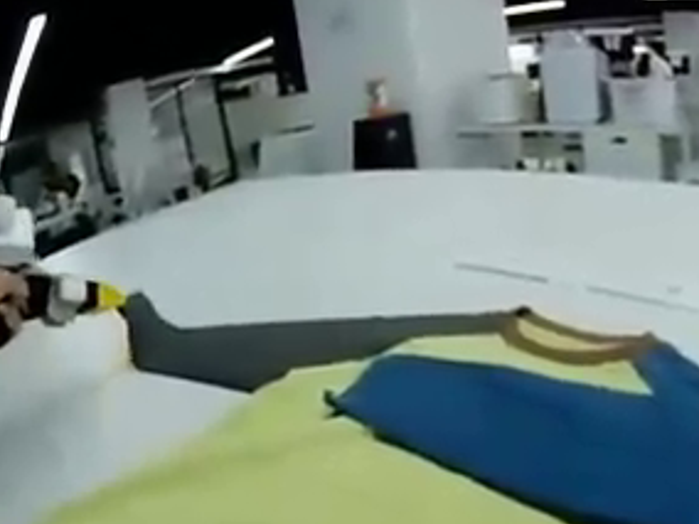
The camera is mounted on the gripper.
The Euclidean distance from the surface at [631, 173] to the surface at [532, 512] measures 233 centimeters.
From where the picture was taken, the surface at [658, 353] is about 34 centimeters away.
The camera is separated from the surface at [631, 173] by 215 centimeters.
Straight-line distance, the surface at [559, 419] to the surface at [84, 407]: 44 centimeters.
